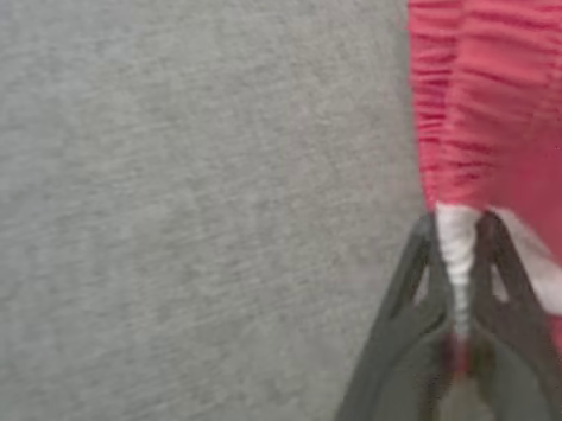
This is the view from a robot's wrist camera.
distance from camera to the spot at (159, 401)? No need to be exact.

0.10 m

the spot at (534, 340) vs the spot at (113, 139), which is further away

the spot at (113, 139)

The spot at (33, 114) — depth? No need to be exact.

0.13 m

